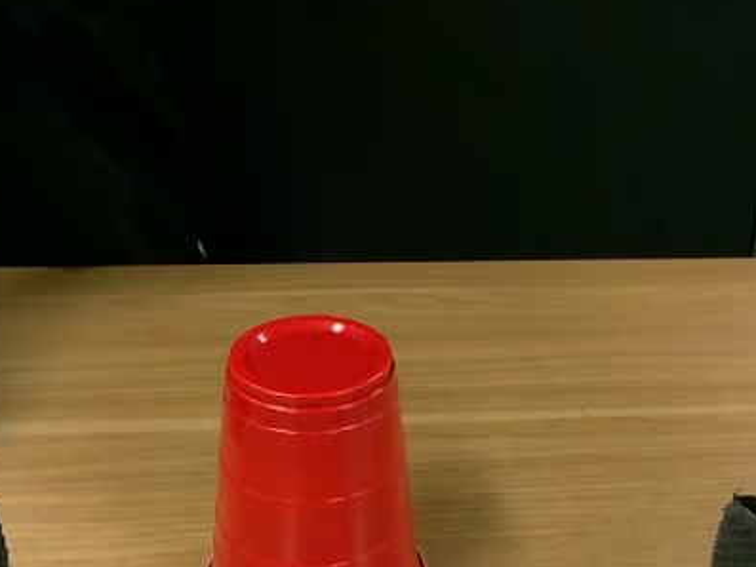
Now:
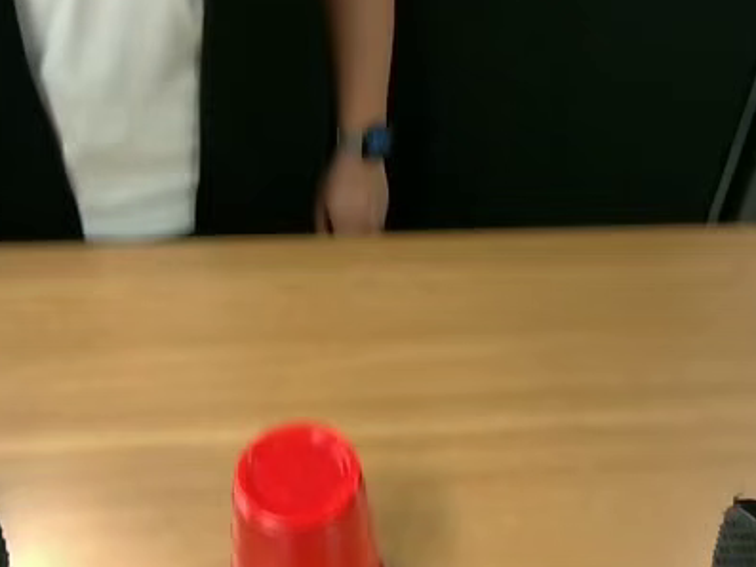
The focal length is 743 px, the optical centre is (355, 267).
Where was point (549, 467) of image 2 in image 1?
[621, 457]
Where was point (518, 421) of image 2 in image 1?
[576, 415]
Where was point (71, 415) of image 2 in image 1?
[36, 407]
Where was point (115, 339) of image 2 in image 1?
[98, 342]
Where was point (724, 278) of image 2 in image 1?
out of view
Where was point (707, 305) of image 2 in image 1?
out of view
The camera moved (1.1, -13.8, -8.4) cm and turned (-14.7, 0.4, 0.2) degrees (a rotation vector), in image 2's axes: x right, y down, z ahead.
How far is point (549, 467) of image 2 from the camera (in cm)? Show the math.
Match in image 1: (621, 457)
Lens distortion: small
Corrected for the turn = (621, 457) rotated by (14.7, -0.4, -0.2) degrees = (607, 261)
Disparity in y = 261 − 467 = -206 px
Pixels from centre = 261 − 267 = -6 px
Depth = (focal length × move down − pixels from centre × move ahead) / disparity = (743 × (-13.8) − (-6) × (-8.4)) / (-206) = (-10253.4 − 50.4) / (-206) = -10303.8 / (-206) = 50.0 cm
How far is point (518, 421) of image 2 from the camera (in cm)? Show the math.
Match in image 1: (576, 415)
Lens distortion: small
Corrected for the turn = (576, 415) rotated by (14.7, -0.4, -0.2) degrees = (567, 222)
Disparity in y = 222 − 421 = -199 px
Pixels from centre = 222 − 267 = -45 px
Depth = (focal length × move down − pixels from centre × move ahead) / disparity = (743 × (-13.8) − (-45) × (-8.4)) / (-199) = (-10253.4 − 378) / (-199) = -10631.4 / (-199) = 53.4 cm
